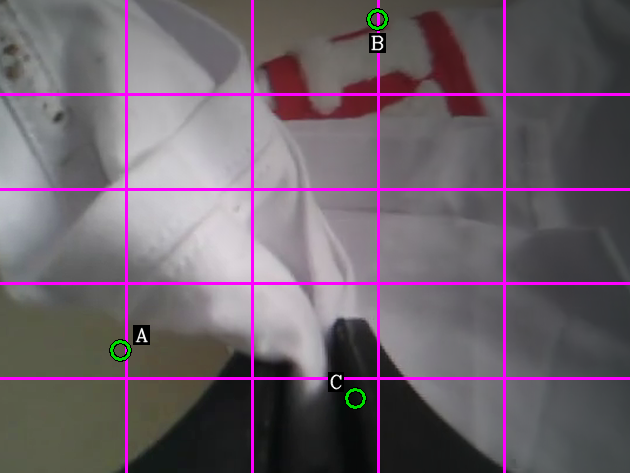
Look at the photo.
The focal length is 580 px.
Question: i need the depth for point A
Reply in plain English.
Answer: From where the picture was taken, point A is about 0.208 meters away.

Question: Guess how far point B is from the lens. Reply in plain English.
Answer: From the viewpoint of this photo, point B is 0.252 meters away.

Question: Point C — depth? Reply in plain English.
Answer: Point C is at a depth of 0.089 meters.

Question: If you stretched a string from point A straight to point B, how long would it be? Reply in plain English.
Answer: distance from point A to point B is roughly 0.172 meters

